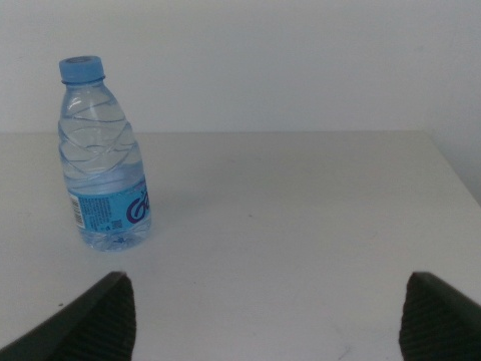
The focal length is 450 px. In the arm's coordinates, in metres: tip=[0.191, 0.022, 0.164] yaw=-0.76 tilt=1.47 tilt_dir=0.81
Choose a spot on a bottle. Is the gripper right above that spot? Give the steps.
Bottle: at (104, 155)
Going straight down, the gripper lands: below the picture
Gap right in the picture ≈ -0.123 m
Gap up in the picture ≈ 0.242 m
Picture right, in the arm's axes = (cos(yaw), sin(yaw)) = (cos(-0.76), sin(-0.76)) = (0.725, -0.689)
Picture up, in the arm's axes = (-sin(yaw), cos(yaw)) = (0.689, 0.725)
Move = gap right × picture right + gap up × picture up = -0.123 × (0.725, -0.689) + 0.242 × (0.689, 0.725) = (0.078, 0.260) m
Target = tip + move = (0.191, 0.022) + (0.078, 0.260) = (0.269, 0.282) m
Length of the move = √(0.078² + 0.260²) = 0.271 m
Lined up (within 0.02 m)? 0.271 ≥ 0.02, so no
